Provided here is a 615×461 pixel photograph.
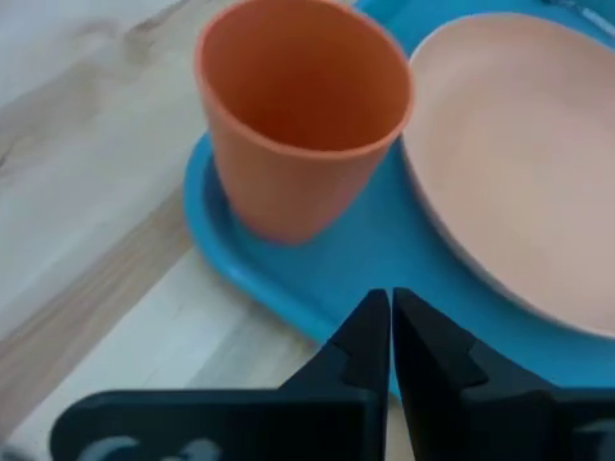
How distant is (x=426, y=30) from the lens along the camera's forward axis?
1.148ft

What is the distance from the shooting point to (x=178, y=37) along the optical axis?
0.974 feet

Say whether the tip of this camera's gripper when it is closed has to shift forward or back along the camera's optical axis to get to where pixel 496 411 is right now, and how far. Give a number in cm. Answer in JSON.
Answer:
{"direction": "back", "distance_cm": 6.2}

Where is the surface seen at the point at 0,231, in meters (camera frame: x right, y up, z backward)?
(-0.149, 0.000, -0.217)

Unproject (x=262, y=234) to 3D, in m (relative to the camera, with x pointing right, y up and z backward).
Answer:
(-0.023, -0.002, -0.221)

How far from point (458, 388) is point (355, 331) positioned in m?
0.025

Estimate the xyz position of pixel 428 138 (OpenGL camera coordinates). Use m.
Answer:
(0.085, 0.064, -0.284)

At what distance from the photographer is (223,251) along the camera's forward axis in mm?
206

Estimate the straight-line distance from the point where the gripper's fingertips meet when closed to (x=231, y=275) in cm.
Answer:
11.2

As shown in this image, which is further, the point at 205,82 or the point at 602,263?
the point at 602,263

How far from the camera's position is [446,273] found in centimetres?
24.4

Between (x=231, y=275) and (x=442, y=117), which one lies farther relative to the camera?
(x=442, y=117)

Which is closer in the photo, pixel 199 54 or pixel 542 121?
pixel 199 54

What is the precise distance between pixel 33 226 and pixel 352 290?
16.6 centimetres

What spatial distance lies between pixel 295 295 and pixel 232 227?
0.165ft

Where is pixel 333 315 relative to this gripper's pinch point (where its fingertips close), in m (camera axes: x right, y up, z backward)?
(-0.007, -0.026, -0.115)

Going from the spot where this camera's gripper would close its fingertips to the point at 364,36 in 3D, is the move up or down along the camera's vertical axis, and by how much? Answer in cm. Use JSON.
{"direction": "up", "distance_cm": 10.0}

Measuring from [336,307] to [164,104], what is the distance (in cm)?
16.5

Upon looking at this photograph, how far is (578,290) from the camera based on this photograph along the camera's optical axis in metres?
0.253

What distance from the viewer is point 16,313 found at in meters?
0.201

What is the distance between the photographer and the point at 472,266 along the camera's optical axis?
218 millimetres

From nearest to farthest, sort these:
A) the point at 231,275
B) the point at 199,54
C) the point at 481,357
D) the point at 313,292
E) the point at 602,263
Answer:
the point at 481,357 < the point at 199,54 < the point at 231,275 < the point at 313,292 < the point at 602,263

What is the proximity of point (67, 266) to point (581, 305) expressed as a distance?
0.964 feet

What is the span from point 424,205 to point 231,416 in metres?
0.207

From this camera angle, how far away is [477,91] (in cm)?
31.0

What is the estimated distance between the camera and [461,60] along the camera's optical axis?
1.009 ft

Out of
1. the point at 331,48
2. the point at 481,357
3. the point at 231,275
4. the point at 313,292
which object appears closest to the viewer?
the point at 481,357
